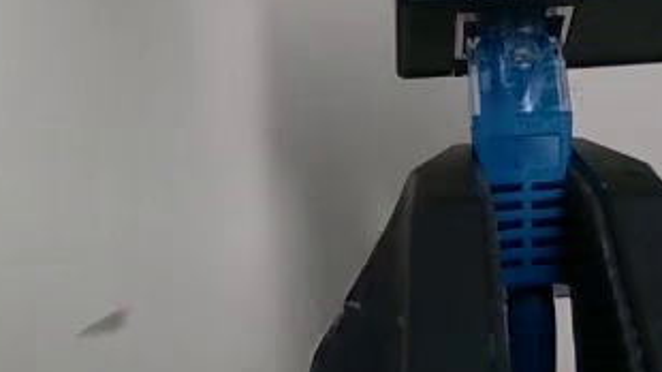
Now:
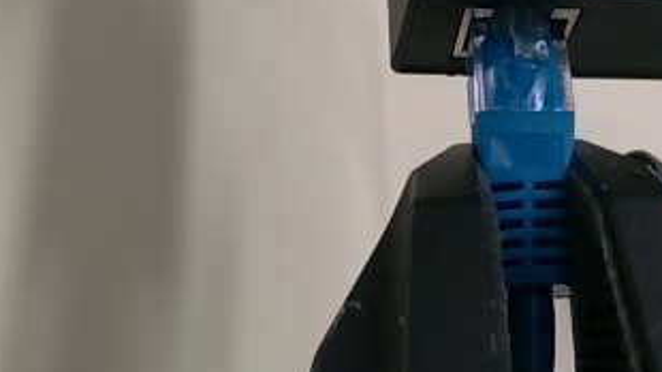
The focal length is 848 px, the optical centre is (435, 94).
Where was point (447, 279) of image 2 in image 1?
on the gripper
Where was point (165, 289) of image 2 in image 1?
[337, 11]
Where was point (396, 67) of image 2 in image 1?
on the gripper
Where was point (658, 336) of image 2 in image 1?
on the gripper
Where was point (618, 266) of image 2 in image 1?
on the gripper
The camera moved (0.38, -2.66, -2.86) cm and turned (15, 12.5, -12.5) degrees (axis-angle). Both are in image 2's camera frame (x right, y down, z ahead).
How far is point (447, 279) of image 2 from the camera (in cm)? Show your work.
In image 1: it moves with the camera, so can't triangulate
Depth by eye ≈ 6.9 cm
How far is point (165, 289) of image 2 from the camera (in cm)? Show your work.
In image 1: (337, 11)
Lens distortion: small
Without the rotation = (337, 11) rotated by (-15, -12.5, 12.5) degrees = (138, 193)
Disparity in y = 193 − 289 = -96 px
Pixels from centre = 193 − 94 = 99 px
Depth = (focal length × move down − pixels from centre × move ahead) / disparity = (848 × (-2.66) − 99 × (-2.86)) / (-96) = (-2255.68 − (-283.14)) / (-96) = -1972.54 / (-96) = 20.5 cm
